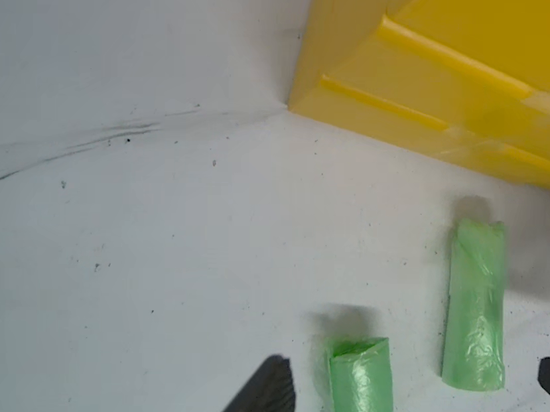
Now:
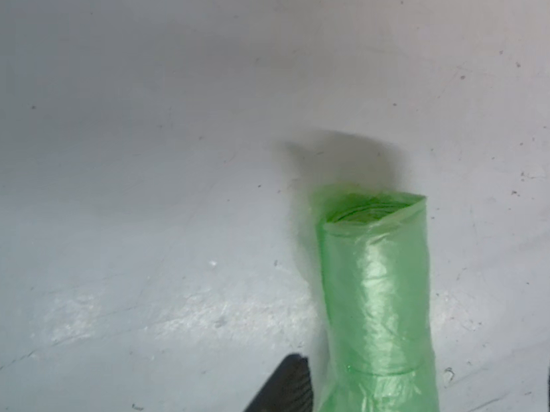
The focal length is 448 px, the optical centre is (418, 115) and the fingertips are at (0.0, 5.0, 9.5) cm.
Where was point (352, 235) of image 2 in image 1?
[351, 361]
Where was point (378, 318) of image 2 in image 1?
[366, 411]
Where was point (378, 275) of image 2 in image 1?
[366, 384]
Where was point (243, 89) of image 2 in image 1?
[286, 283]
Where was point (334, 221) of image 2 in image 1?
[338, 356]
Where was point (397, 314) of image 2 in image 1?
[376, 409]
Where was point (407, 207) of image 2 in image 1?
[378, 344]
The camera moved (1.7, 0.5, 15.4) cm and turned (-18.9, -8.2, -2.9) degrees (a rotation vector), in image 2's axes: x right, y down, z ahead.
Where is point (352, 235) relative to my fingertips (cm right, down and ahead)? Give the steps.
In image 1: (351, 361)
Lens distortion: small
Corrected for the turn = (351, 361) rotated by (18.9, 8.2, 2.9) degrees = (412, 190)
Parallax in x = 412 - 352 = 60 px
Pixels from centre = 412 - 418 = -6 px
Depth = (focal length * move right - pixels from centre * move ahead) / parallax = (448 * 1.7 - (-6) * 15.4) / 60 = (761.6 - (-92.4)) / 60 = 854 / 60 = 14.2 cm
Right of the camera ~ -2.1 cm
Down from the camera ~ 3.6 cm
From the fingertips = (right, down, depth) - fingertips = (-2.1, 3.6, 14.2) - (0.0, 5.0, 9.5) = (-2.1, -1.4, 4.7) cm
Between the fingers? no
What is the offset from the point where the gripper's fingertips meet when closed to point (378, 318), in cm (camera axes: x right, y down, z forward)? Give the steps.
In image 1: (366, 411)
Lens distortion: small, but non-square pixels can throw off triangulation
Depth ~ 14.9 cm
Right of the camera ~ -1.4 cm
Down from the camera ~ 6.3 cm
From the fingertips = (right, down, depth) - fingertips = (-1.4, 6.3, 14.9) - (0.0, 5.0, 9.5) = (-1.4, 1.3, 5.4) cm
Between the fingers? no
